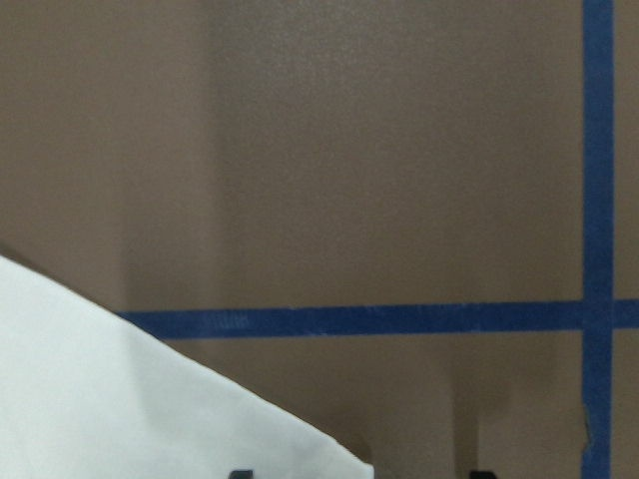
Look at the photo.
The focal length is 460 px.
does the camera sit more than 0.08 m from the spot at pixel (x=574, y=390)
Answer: Yes.
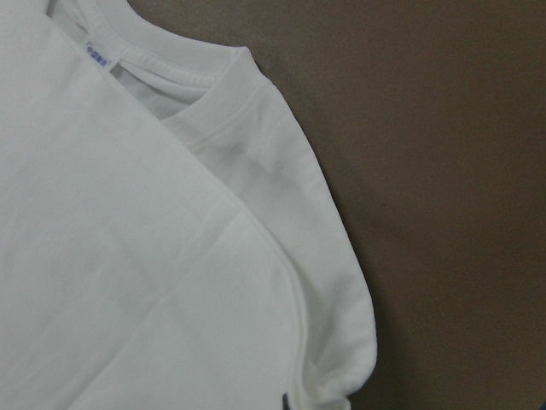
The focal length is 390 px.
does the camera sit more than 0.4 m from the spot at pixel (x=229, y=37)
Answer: No.
